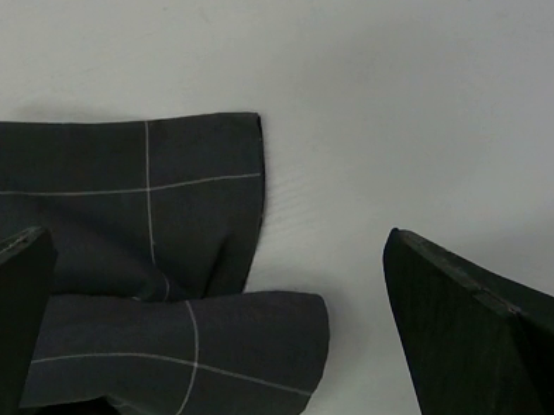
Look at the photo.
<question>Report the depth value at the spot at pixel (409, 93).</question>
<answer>Around 0.336 metres.</answer>
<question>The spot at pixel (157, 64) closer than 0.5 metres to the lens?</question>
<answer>yep</answer>
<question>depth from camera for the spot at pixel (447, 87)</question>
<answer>Estimated at 0.335 metres.</answer>
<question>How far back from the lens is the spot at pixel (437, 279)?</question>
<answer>The depth is 0.117 metres.</answer>
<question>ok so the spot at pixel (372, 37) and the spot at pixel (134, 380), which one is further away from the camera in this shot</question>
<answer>The spot at pixel (372, 37), it's more distant.</answer>
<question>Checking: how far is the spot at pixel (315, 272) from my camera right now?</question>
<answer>Depth: 0.333 metres.</answer>
